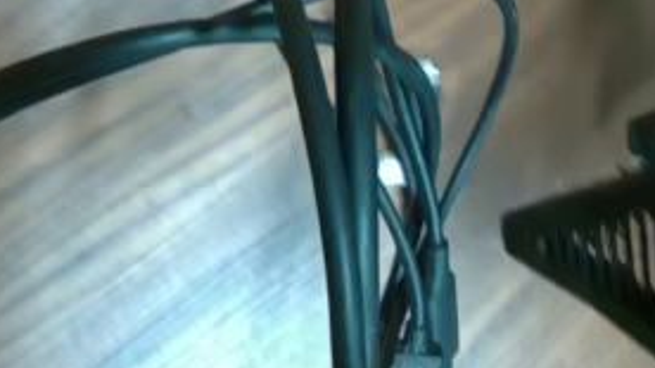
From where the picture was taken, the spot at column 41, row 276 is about 9.6 in away.
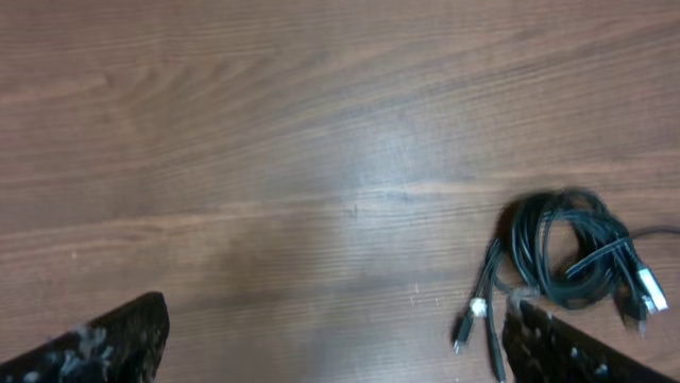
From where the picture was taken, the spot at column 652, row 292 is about 10.0 in away.
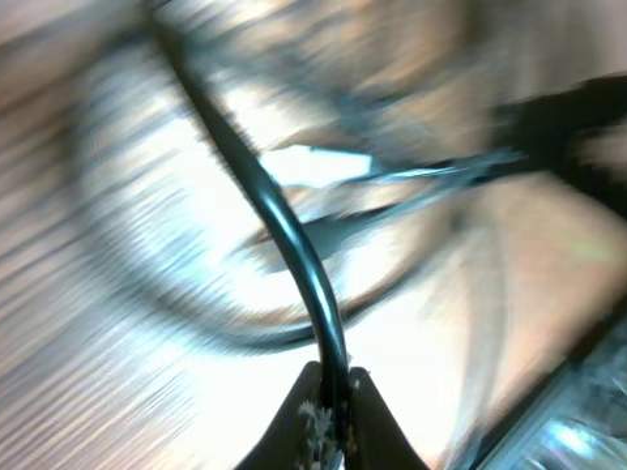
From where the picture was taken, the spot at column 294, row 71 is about 5.5 in away.
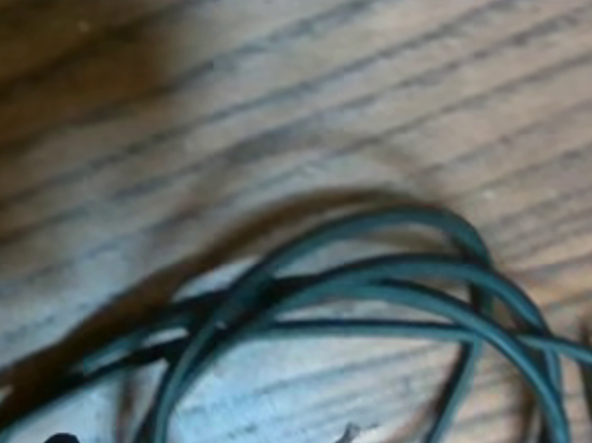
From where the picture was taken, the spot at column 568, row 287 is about 5.7 in away.
